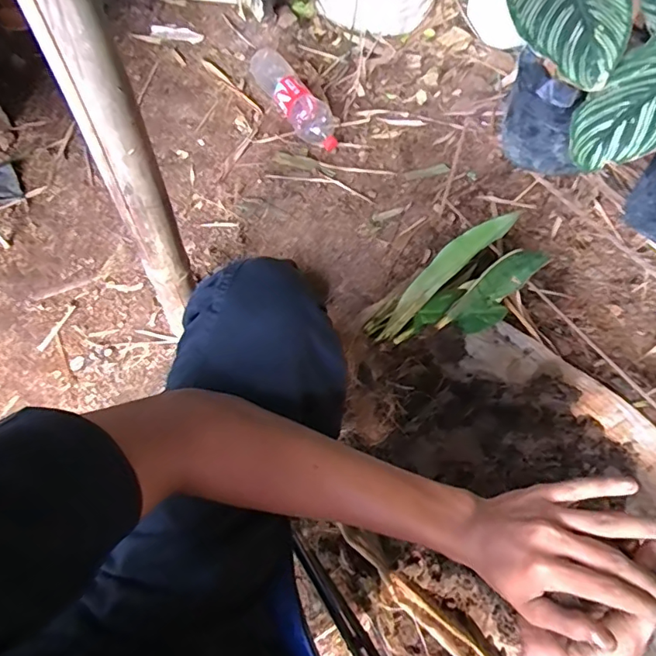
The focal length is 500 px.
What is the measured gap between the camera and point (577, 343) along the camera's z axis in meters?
0.94

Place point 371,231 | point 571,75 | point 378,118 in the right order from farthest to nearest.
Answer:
point 378,118 → point 371,231 → point 571,75

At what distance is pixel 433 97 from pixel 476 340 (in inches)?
26.34

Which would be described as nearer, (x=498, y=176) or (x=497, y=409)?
(x=497, y=409)

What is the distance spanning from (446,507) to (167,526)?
0.756ft

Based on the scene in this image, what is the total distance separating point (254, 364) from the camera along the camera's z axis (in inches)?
16.10

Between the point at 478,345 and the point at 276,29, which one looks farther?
the point at 276,29

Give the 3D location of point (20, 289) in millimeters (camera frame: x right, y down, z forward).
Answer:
(-602, -75, 988)

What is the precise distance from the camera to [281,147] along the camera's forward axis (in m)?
1.19

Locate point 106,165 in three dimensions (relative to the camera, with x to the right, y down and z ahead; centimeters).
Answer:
(-23.8, -17.5, 54.3)

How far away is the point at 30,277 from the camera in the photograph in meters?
1.00

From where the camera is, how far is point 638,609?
339mm

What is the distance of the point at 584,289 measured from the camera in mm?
1003

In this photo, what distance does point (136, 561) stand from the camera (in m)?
0.42

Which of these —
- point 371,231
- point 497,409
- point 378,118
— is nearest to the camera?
point 497,409

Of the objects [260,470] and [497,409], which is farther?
[497,409]

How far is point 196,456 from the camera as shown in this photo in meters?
0.34

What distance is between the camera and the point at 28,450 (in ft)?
0.88

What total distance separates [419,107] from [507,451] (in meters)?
0.87

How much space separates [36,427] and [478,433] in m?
0.65

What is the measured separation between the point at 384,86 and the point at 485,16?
36.2cm

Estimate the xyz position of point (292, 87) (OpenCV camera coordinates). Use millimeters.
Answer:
(-82, -562, 1178)

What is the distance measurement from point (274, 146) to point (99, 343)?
602 millimetres
